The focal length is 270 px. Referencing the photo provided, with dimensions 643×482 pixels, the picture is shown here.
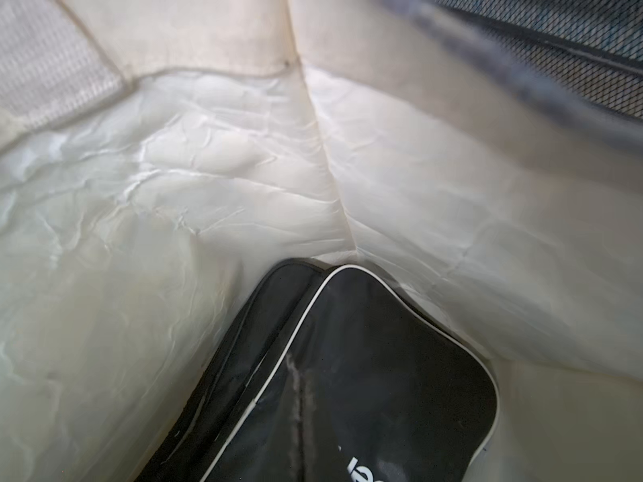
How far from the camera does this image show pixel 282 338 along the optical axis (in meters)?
0.213

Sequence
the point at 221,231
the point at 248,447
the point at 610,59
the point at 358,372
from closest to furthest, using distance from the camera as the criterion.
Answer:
the point at 248,447 < the point at 221,231 < the point at 358,372 < the point at 610,59

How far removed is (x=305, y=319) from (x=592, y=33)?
1.170ft

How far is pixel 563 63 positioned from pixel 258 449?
434mm

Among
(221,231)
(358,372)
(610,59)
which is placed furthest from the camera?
(610,59)

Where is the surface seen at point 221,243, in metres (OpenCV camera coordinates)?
(-0.076, 0.001, 0.198)

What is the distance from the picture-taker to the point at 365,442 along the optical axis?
6.9 cm

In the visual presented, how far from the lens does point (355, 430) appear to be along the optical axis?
0.072m

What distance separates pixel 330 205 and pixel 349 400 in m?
0.112

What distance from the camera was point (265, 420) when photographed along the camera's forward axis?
19.4 cm

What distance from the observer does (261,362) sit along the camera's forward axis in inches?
8.21

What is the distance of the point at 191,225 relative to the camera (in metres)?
0.166

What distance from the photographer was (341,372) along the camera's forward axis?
22.2 cm

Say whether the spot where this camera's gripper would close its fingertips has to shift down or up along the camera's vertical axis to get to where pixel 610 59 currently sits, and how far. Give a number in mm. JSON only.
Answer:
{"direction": "up", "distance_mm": 209}

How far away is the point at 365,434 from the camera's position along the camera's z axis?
7.1 centimetres

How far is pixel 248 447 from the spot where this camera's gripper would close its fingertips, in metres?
0.029

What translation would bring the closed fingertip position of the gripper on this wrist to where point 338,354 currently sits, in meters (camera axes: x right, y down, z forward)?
(0.020, 0.036, 0.128)

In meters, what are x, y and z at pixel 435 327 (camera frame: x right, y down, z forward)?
(0.100, 0.072, 0.251)

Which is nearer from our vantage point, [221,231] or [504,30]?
[221,231]

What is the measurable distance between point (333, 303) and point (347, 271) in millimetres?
31

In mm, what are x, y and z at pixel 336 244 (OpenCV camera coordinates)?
(12, 3, 227)

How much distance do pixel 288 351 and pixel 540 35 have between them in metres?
0.377

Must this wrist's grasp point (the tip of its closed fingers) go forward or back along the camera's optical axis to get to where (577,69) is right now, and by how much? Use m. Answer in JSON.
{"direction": "forward", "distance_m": 0.197}

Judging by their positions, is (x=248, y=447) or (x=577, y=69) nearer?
(x=248, y=447)

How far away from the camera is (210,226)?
175 mm

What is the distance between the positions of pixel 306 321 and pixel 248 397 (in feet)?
0.228
